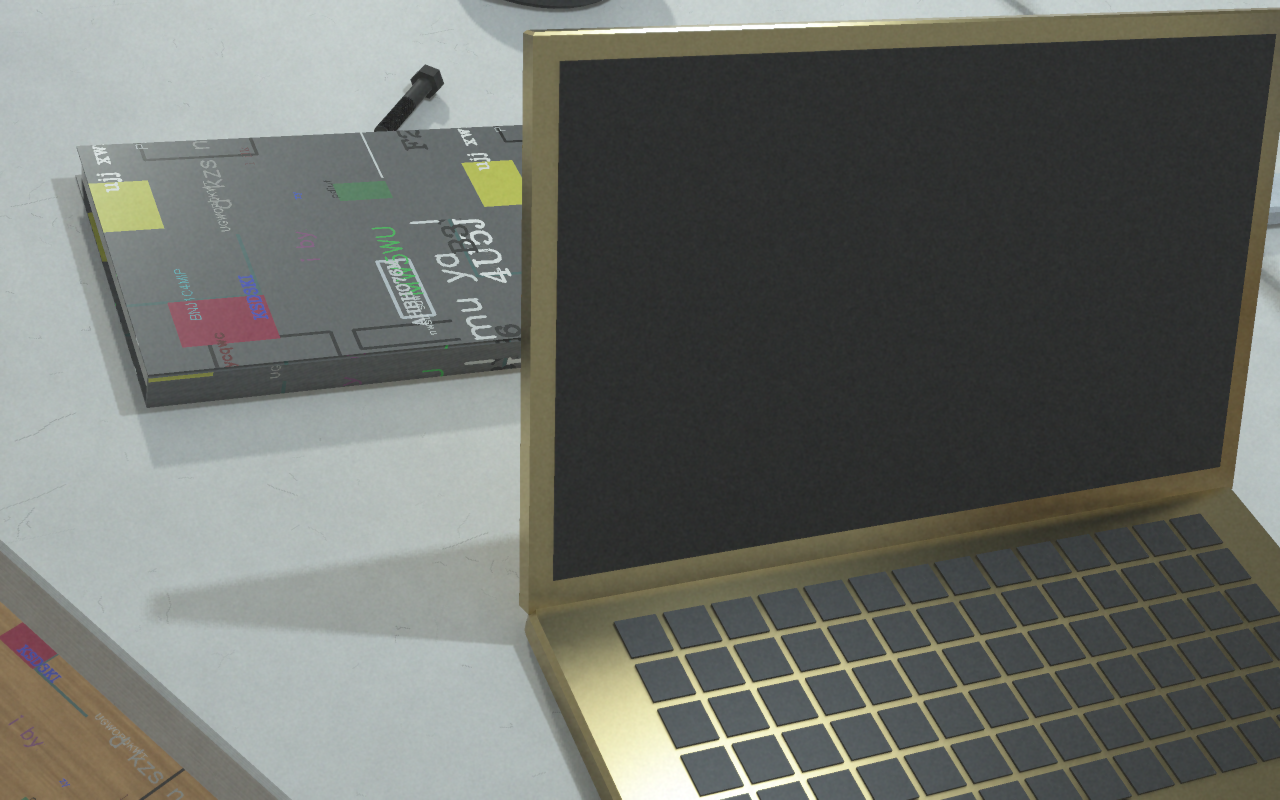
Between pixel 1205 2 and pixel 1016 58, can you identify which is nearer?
pixel 1016 58

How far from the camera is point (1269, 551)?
739mm

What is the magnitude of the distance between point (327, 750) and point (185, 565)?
8.8cm

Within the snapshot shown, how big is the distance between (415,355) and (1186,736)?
0.316 m

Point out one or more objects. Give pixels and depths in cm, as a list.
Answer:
- book (310, 258): 73.1 cm

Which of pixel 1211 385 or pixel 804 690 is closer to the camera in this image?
pixel 804 690

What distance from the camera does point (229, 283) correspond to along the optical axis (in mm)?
710

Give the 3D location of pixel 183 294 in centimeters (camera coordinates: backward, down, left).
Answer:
(-69.9, -4.0, 17.3)

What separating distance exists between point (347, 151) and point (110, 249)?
0.401ft

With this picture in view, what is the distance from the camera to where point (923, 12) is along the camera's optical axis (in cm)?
103.2

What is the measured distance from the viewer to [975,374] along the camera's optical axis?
0.685 metres

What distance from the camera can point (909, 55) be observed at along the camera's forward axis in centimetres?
63.2

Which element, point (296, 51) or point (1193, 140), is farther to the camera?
point (296, 51)

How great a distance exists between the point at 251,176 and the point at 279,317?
0.289 ft

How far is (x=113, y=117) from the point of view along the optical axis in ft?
2.609

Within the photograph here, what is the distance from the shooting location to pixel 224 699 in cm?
58.8

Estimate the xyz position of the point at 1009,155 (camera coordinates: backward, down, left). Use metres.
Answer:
(-0.663, -0.088, -0.133)

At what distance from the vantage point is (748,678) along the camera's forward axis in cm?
62.8
